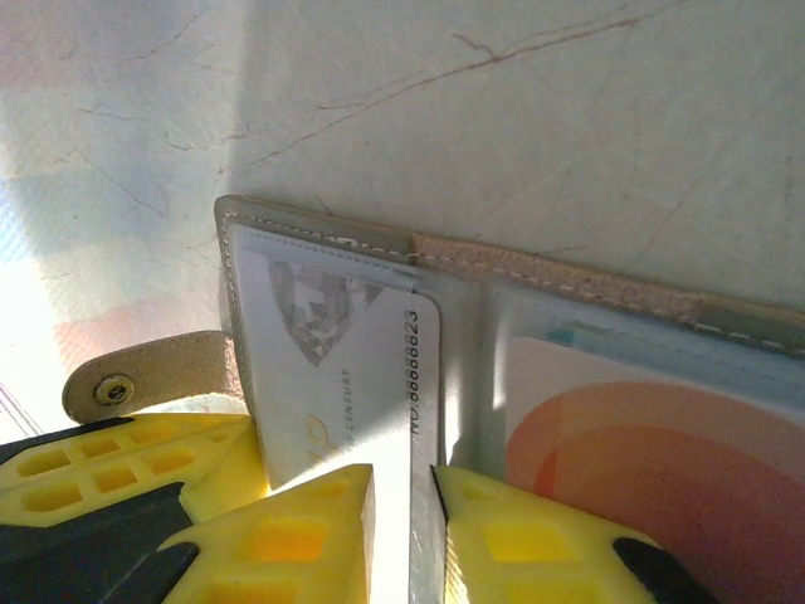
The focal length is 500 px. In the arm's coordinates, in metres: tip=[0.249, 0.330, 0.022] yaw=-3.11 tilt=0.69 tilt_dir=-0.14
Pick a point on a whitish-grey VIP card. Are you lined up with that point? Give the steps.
Whitish-grey VIP card: pixel (342, 346)
Where the gripper would land if lowered vertically: (419, 477)
Gap right in the image: about -0.018 m
Gap up in the image: about 0.023 m
Image right, in the arm's axes = (cos(yaw), sin(yaw)) = (cos(-3.11), sin(-3.11)) = (-1.000, -0.032)
Image up, in the arm's axes = (-sin(yaw), cos(yaw)) = (0.032, -1.000)
Move = gap right * image right + gap up * image up = -0.018 * (-1.000, -0.032) + 0.023 * (0.032, -1.000) = (0.019, -0.022) m
New position = tip + move = (0.249, 0.330) + (0.019, -0.022) = (0.268, 0.308) m
Distance to move = sqrt(0.019^2 + (-0.022)^2) = 0.029 m
Lined up (within 0.02 m)? 0.029 >= 0.02, so no
